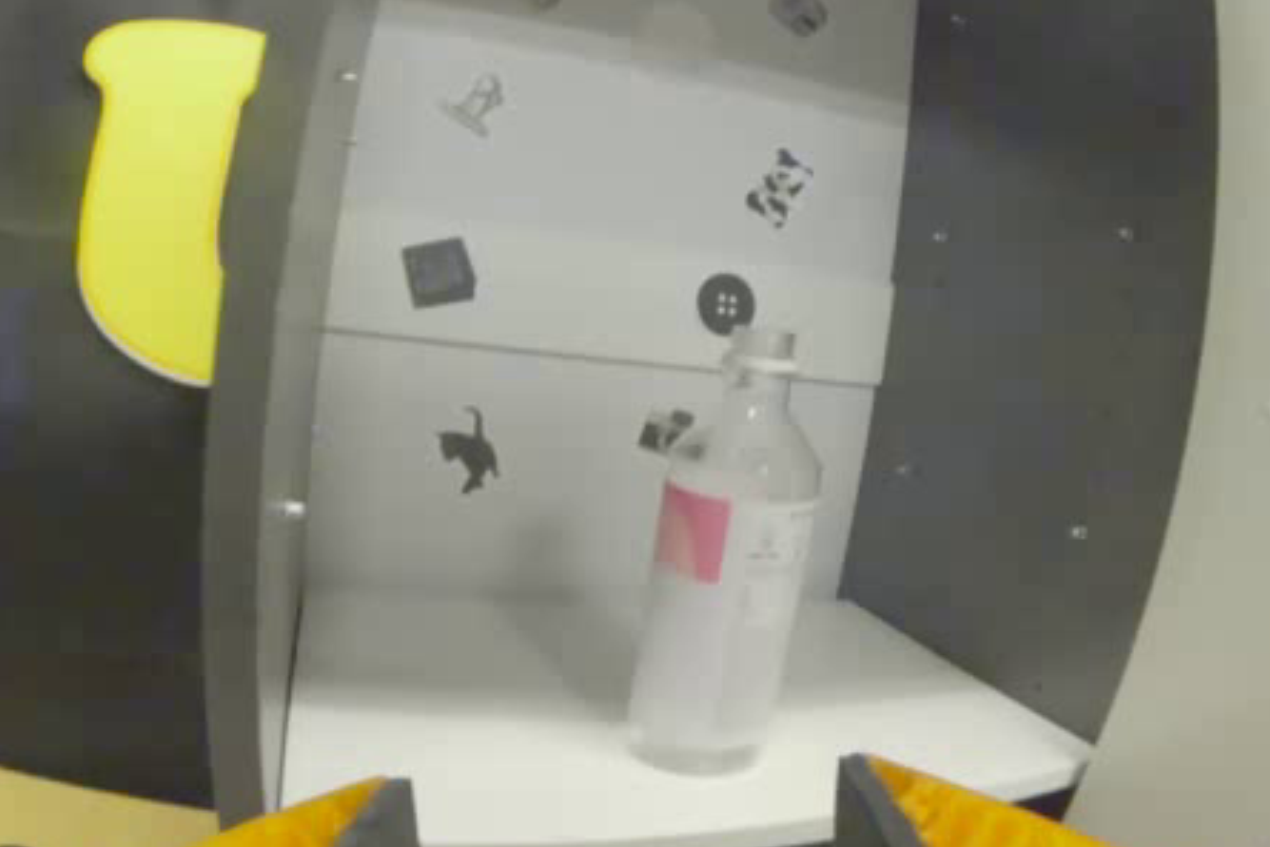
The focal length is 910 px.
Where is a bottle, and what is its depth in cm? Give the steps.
Pixel: (737, 506)
Edge pixels: (657, 538), (806, 564)
Apparent size = √((806 - 657)² + (564 - 538)²) = 151 px
Physical size ≈ 6.0 cm
Distance from the camera = focal length × physical size / apparent size = 910 × 6.0 / 151 = 36.2 cm
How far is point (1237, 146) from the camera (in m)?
0.326
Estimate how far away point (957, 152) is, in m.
0.557
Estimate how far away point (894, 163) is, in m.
0.618
